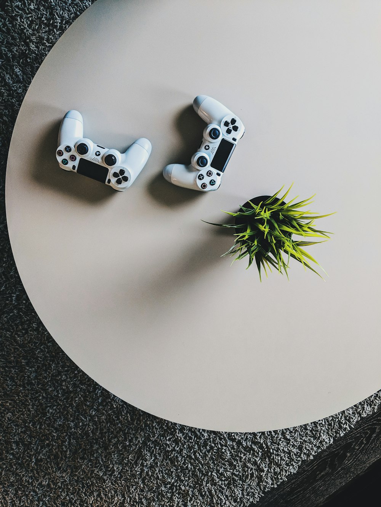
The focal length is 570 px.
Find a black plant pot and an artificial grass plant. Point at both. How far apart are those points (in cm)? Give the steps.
Black plant pot: at (245, 219), depth ≈ 96.4 cm
Artificial grass plant: at (274, 232), depth ≈ 91.0 cm
Offset in the image plane ≈ 4.9 cm
Depth offset = 96.4 − 91.0 = 5.4 cm
Total distance = √(offset in the image plane² + depth offset²) = √(4.9² + 5.4²) = 7.3 cm
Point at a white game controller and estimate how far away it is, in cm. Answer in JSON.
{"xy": [99, 155], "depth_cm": 95.8}
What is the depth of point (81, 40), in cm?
96.3
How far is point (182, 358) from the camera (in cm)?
101.6
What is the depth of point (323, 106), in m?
0.996
